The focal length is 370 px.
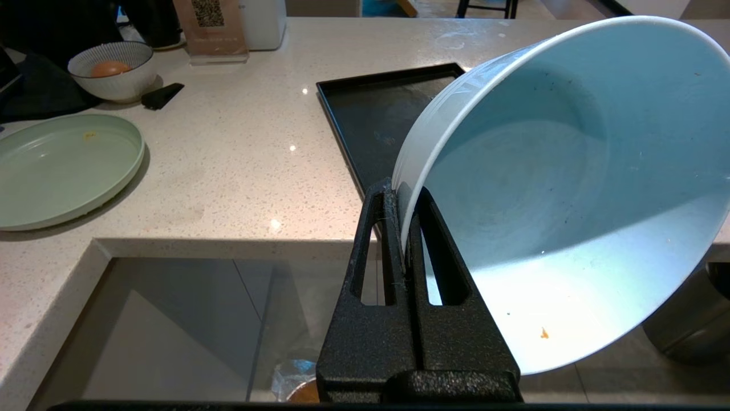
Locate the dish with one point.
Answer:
(565, 188)

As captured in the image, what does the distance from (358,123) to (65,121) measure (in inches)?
15.79

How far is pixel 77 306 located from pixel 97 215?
4.05 inches

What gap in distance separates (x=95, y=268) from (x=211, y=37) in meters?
0.435

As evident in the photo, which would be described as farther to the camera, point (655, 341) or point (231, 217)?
point (655, 341)

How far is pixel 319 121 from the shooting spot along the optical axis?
0.548 metres

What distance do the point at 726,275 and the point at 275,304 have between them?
1344mm

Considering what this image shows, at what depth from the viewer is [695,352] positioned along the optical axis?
108.8 cm

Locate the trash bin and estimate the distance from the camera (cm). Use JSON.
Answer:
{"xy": [296, 383], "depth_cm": 80.8}

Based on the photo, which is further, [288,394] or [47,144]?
[288,394]

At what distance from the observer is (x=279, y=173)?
0.473 meters

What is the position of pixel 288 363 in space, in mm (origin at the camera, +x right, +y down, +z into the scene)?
(-174, 347, 846)

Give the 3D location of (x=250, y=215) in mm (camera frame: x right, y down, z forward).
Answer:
(-131, 4, 426)

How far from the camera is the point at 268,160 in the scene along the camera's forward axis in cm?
49.0

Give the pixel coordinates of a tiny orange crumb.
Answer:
(544, 332)

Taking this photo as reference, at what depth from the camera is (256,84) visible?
24.13 inches

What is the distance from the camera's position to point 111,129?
0.501 m

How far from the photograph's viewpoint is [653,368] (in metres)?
1.119

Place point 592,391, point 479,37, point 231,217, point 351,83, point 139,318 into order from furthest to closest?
point 592,391 → point 479,37 → point 351,83 → point 139,318 → point 231,217

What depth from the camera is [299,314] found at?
122.1cm
